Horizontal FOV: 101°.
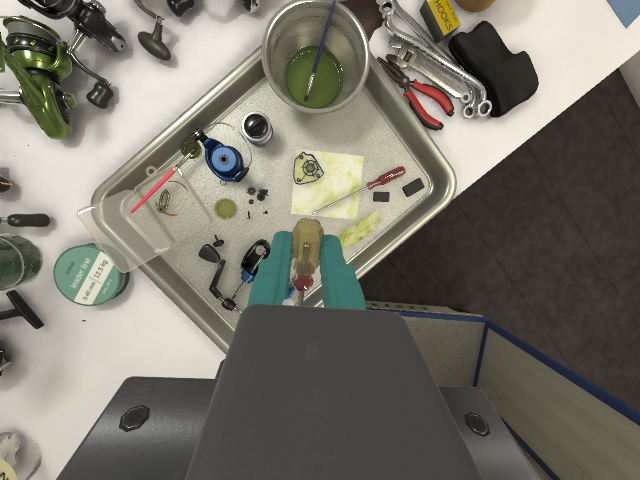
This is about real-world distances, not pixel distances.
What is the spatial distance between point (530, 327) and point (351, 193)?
4.705ft

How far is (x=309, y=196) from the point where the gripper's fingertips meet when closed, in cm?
23.6

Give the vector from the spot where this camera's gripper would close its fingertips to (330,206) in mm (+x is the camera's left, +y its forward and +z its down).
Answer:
(-24, 230, -53)

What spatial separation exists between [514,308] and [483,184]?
625mm

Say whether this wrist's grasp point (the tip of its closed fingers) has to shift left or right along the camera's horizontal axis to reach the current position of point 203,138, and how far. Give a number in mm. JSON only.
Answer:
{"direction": "left", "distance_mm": 141}

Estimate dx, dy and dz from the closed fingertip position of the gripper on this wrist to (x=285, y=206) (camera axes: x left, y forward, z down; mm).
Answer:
(43, 226, -53)

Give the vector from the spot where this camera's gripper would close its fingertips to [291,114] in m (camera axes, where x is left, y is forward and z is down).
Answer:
(0.032, 0.210, -0.182)

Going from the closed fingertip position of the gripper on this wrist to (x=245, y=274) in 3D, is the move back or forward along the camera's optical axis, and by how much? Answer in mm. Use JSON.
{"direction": "forward", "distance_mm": 212}

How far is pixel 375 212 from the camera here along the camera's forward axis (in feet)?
1.312

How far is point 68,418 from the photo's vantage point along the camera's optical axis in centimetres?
41.4

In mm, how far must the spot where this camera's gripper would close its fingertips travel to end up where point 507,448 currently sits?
131

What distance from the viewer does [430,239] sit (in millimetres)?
1207

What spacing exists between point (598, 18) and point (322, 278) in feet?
1.980

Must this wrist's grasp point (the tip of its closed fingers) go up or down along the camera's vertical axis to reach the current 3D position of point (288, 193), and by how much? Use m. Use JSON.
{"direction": "up", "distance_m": 0.072}

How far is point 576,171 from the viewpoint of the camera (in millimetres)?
1220

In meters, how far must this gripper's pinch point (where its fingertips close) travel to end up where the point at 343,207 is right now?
0.242

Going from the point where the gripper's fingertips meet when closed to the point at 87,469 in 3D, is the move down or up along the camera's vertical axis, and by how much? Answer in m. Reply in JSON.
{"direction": "down", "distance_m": 0.033}

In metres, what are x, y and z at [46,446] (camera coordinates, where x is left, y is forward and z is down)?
(0.429, 0.417, 0.324)

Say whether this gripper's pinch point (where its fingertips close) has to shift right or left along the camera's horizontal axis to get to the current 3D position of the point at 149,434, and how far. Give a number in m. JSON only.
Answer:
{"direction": "left", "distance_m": 0.021}

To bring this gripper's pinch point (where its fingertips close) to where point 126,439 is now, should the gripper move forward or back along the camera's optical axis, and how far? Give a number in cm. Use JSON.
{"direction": "back", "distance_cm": 12.3}
